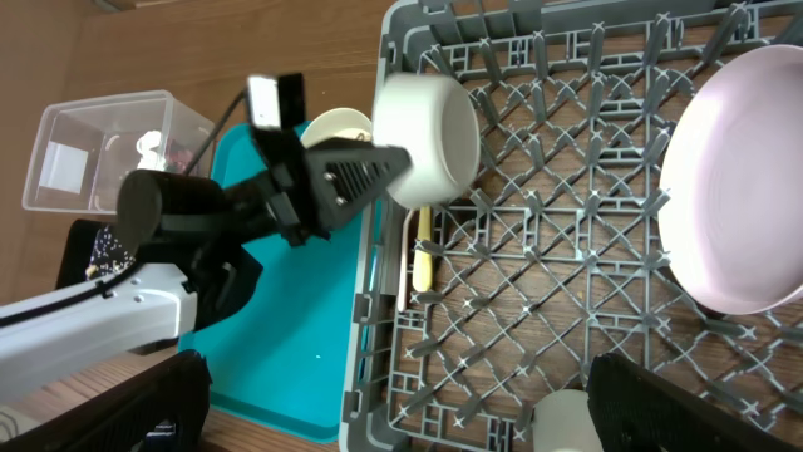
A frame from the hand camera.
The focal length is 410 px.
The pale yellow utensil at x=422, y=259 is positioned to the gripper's right.
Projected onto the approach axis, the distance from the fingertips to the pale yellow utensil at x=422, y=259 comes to 13 inches.
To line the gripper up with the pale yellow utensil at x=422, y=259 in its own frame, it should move 1 inch to the right and 6 inches down.
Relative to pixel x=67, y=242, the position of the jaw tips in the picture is lower.
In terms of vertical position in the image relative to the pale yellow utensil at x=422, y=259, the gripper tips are further down.
